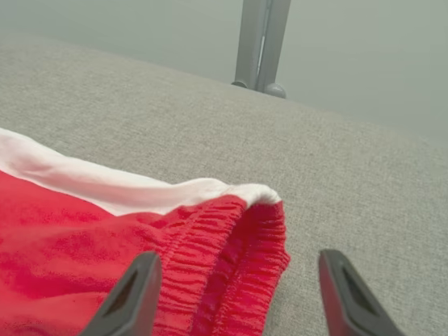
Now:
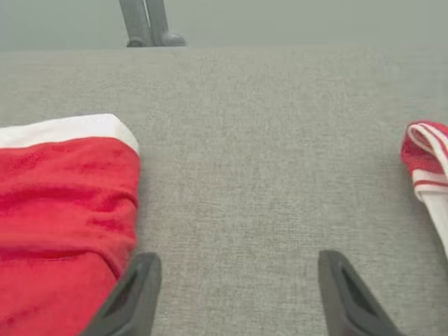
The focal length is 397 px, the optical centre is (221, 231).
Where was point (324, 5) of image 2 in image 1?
[434, 104]
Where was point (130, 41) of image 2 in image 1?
[235, 81]
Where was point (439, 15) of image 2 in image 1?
out of view
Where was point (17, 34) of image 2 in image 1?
[128, 42]
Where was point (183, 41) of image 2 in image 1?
[283, 96]
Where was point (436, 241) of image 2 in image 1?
out of view
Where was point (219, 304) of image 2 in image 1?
out of view
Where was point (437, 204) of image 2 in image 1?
out of view
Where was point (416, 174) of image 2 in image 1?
out of view
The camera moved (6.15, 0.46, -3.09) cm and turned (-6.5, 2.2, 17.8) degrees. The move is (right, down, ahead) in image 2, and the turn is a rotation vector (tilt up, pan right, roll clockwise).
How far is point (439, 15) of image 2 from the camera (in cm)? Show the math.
In image 1: out of view, so can't triangulate
Depth ≈ 62.4 cm
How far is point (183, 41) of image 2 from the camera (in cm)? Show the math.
In image 1: (283, 96)
Lens distortion: small
Without the rotation = (283, 96) rotated by (6.5, -2.2, -17.8) degrees = (217, 34)
Disparity in x = 217 − 183 = 34 px
Pixels from centre = 217 − 221 = -4 px
Depth = (focal length × move right − pixels from centre × move ahead) / disparity = (397 × 6.15 − (-4) × (-3.09)) / 34 = (2441.55 − 12.36) / 34 = 2429.19 / 34 = 71.4 cm
